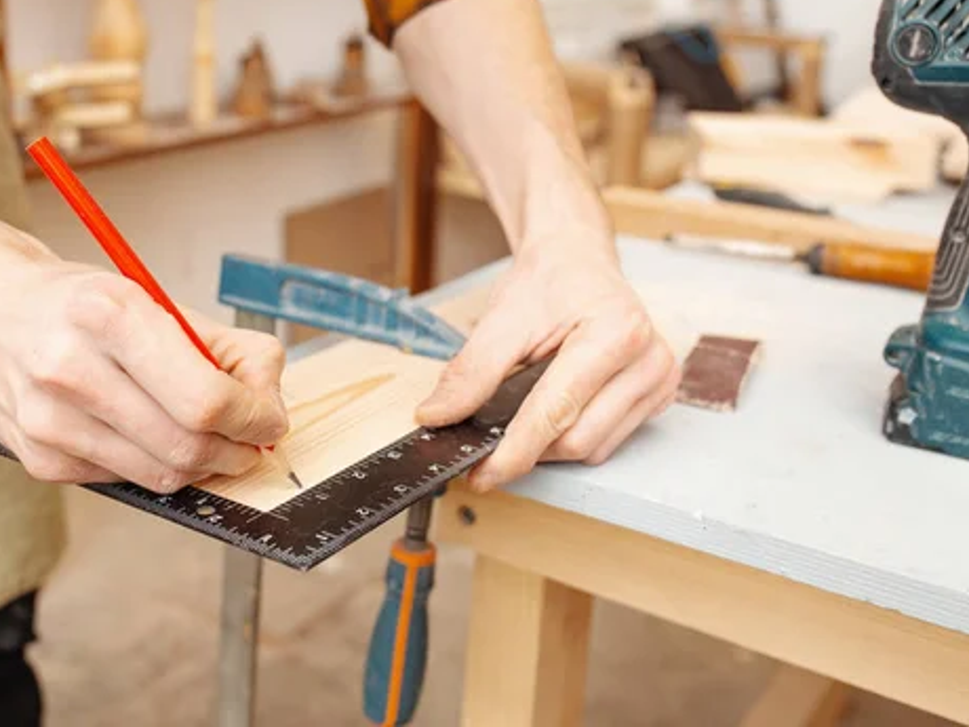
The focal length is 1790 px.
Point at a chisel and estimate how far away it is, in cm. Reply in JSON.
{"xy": [831, 260], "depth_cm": 107.5}
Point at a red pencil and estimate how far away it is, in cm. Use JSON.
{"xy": [121, 251], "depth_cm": 73.7}
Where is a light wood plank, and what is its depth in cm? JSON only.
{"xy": [742, 222], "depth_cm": 119.5}
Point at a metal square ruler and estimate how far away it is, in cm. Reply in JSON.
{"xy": [327, 498], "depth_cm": 75.6}
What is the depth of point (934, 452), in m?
0.833
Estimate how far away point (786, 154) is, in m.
1.386
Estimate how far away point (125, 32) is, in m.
1.680
